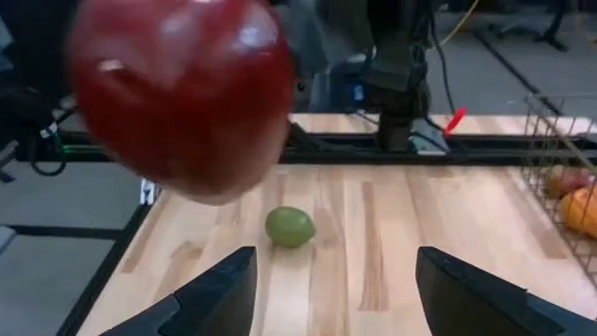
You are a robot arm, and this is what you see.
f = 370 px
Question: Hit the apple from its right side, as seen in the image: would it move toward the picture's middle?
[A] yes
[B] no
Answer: B

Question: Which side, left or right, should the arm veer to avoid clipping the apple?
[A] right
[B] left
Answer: A

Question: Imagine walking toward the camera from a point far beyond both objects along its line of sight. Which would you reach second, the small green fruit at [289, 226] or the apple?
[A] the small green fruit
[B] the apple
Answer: B

